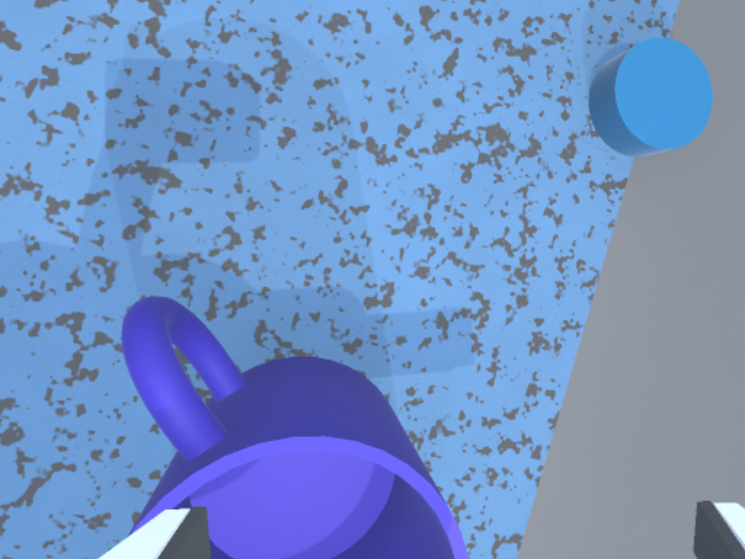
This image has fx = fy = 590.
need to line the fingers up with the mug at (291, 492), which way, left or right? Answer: left
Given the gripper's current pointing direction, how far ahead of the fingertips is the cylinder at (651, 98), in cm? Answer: approximately 14.4cm
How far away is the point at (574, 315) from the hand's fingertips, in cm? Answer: approximately 15.0cm
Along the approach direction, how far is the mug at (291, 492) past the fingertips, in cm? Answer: approximately 10.0cm
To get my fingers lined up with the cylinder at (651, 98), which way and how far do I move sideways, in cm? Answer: 7.6cm right
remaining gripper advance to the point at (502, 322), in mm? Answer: approximately 134mm
